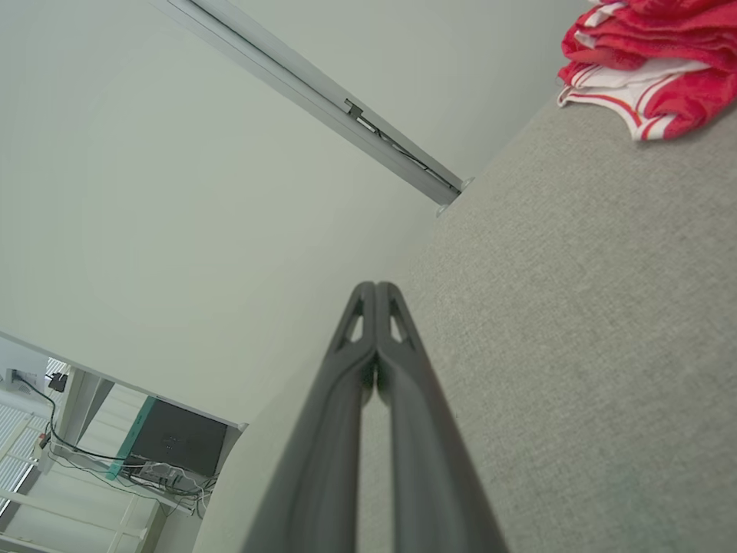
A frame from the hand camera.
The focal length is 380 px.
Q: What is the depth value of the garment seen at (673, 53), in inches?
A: 7.5 in.
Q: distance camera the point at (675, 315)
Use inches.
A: 6.1 in.
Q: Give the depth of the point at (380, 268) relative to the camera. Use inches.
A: 32.4 in.
